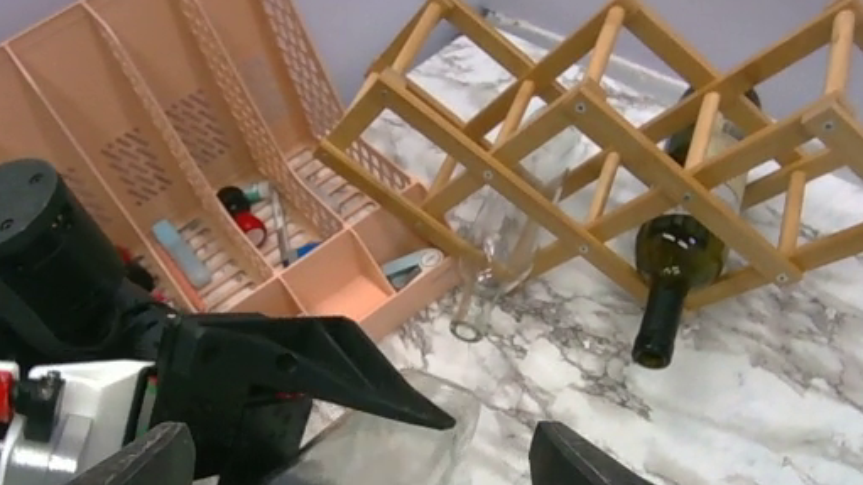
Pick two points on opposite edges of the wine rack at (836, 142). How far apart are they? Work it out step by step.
Real size ≈ 23.5 cm
Edge pixels: (635, 297), (639, 0)
Apparent size = √((639 − 635)² + (297 − 0)²) = 297 px
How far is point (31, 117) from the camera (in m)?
0.702
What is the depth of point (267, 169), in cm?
85.2
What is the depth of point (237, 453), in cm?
33.1
